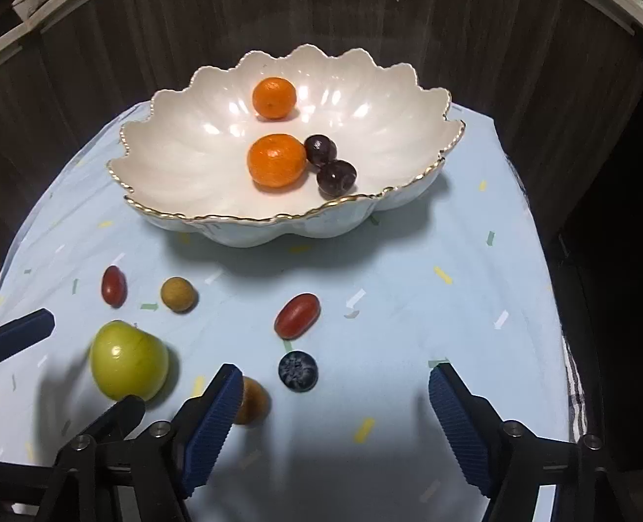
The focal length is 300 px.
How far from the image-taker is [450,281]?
0.190 m

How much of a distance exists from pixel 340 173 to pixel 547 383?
20.4 centimetres

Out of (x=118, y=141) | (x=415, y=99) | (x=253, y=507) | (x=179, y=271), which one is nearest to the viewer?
(x=253, y=507)

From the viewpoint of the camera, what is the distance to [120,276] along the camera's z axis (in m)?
0.195

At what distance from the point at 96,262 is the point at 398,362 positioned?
0.825ft

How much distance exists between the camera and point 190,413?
7.9 cm

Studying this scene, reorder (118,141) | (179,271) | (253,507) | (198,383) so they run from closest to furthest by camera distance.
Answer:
(253,507)
(198,383)
(179,271)
(118,141)

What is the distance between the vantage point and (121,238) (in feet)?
0.736

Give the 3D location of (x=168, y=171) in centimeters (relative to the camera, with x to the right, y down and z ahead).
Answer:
(-13.8, -8.3, 24.1)

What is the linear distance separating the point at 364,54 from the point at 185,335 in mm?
327

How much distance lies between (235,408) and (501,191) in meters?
0.268

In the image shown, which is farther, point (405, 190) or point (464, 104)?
point (464, 104)

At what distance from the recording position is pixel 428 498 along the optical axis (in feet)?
0.372

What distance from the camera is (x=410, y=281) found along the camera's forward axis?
192 mm

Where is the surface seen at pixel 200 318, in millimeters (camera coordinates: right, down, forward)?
(-78, 36, 182)

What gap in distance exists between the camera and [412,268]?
0.648ft

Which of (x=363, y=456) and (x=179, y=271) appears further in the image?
(x=179, y=271)

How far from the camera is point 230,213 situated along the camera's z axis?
0.226 meters

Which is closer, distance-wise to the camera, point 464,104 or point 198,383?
point 198,383

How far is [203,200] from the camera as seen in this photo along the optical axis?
235mm

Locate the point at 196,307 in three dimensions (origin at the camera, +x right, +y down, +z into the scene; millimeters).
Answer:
(-84, 30, 188)

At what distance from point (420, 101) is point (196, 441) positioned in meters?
0.296

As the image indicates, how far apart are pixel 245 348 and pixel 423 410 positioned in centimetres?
10.9
